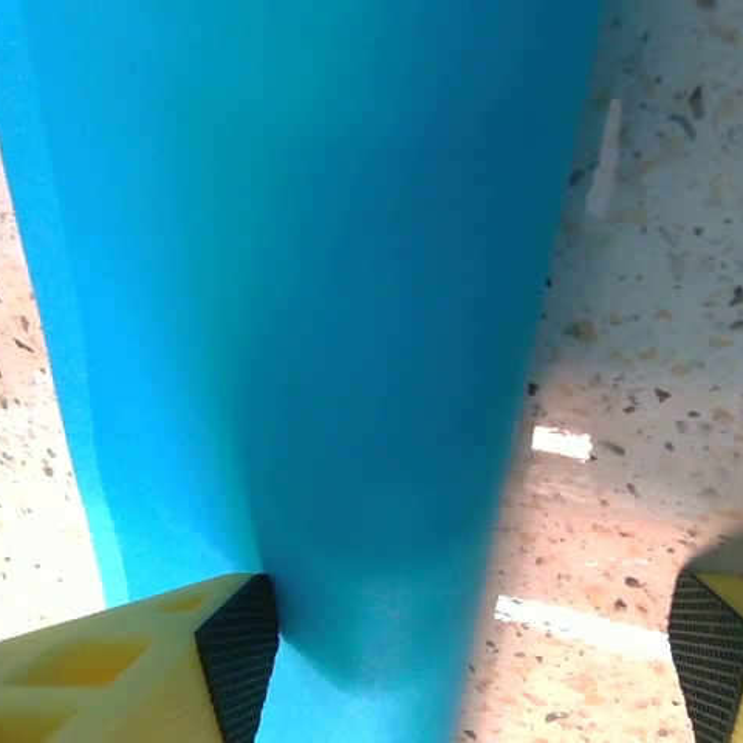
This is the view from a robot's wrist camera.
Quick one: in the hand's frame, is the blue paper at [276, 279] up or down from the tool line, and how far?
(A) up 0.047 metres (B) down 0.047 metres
(A)
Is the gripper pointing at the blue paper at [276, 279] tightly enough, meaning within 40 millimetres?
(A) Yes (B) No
(B)
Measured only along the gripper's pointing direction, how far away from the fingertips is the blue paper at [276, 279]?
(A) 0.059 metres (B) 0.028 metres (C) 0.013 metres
(C)
